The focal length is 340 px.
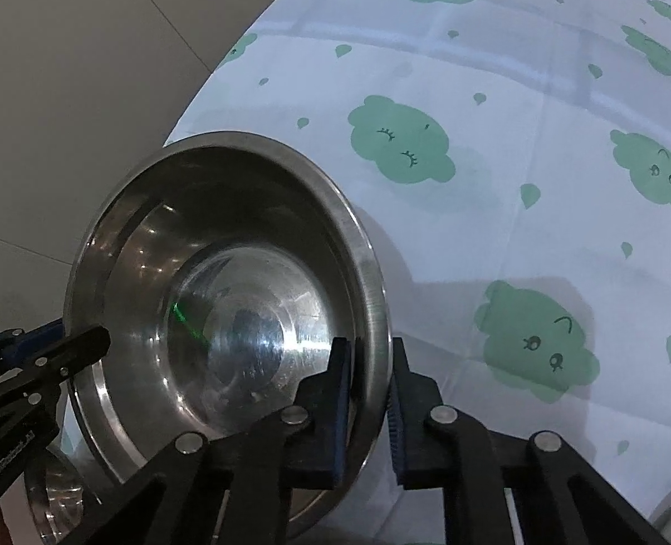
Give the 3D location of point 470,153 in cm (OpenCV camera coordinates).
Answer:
(6.9, -6.1, 15.9)

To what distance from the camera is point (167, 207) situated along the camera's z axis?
0.538 ft

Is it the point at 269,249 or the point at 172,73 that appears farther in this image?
the point at 172,73

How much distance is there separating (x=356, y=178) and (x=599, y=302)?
0.139m

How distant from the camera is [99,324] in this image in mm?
159

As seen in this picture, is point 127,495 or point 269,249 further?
point 269,249

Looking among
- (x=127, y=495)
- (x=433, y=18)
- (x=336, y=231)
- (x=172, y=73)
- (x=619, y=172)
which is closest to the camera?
(x=127, y=495)

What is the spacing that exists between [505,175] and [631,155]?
0.085m

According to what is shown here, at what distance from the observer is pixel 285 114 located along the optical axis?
197 millimetres

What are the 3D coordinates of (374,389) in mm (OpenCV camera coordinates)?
(11, 35, 96)

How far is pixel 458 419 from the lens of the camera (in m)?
0.072

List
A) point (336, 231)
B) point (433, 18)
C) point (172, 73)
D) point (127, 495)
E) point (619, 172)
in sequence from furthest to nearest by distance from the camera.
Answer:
point (172, 73)
point (433, 18)
point (619, 172)
point (336, 231)
point (127, 495)

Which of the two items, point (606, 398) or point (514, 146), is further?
point (514, 146)

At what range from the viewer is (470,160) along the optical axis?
158mm

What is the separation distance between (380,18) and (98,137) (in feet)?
1.363

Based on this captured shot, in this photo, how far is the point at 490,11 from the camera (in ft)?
0.566

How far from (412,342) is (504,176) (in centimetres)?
9.4

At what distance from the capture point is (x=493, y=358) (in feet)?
0.450

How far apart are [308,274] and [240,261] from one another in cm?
4.0

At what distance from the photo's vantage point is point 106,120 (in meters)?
0.376

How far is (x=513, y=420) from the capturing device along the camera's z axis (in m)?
0.129

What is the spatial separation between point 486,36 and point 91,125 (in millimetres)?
486

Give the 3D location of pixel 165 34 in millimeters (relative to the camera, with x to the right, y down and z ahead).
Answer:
(-274, -361, 385)
